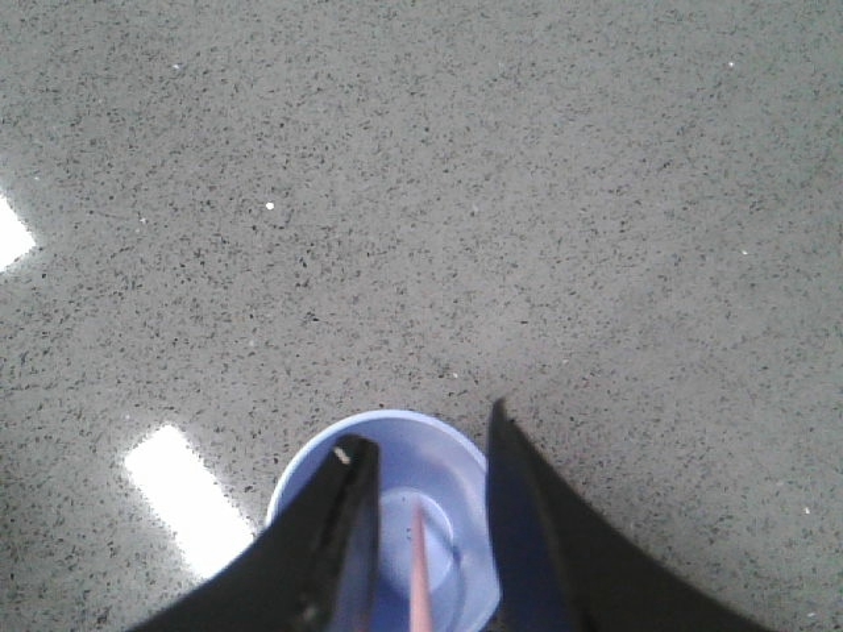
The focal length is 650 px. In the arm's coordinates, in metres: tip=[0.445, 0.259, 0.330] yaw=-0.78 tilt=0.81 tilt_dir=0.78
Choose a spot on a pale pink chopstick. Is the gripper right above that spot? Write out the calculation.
Pale pink chopstick: pixel (419, 593)
Where the gripper would land: (429, 553)
Offset right in the image ≈ -0.004 m
Offset up in the image ≈ -0.016 m
Image right, in the arm's axes = (cos(yaw), sin(yaw)) = (cos(-0.78), sin(-0.78)) = (0.711, -0.703)
Image up, in the arm's axes = (-sin(yaw), cos(yaw)) = (0.703, 0.711)
Move = offset right × image right + offset up × image up = -0.004 × (0.711, -0.703) + (-0.016) × (0.703, 0.711) = (-0.014, -0.009) m
New position = tip + move = (0.445, 0.259) + (-0.014, -0.009) = (0.431, 0.250) m
Distance to move = √((-0.014)² + (-0.009)²) = 0.017 m
Lined up (within 0.02 m)? 0.017 < 0.02, so yes
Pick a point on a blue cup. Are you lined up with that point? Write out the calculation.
Blue cup: pixel (431, 466)
Where the gripper would land: (429, 553)
Offset right in the image ≈ 0.001 m
Offset up in the image ≈ 0.029 m
Image right, in the arm's axes = (cos(yaw), sin(yaw)) = (cos(-0.78), sin(-0.78)) = (0.711, -0.703)
Image up, in the arm's axes = (-sin(yaw), cos(yaw)) = (0.703, 0.711)
Move = offset right × image right + offset up × image up = 0.001 × (0.711, -0.703) + 0.029 × (0.703, 0.711) = (0.021, 0.020) m
New position = tip + move = (0.445, 0.259) + (0.021, 0.020) = (0.466, 0.279) m
Distance to move = √(0.021² + 0.020²) = 0.029 m
Lined up (within 0.02 m)? 0.029 ≥ 0.02, so no
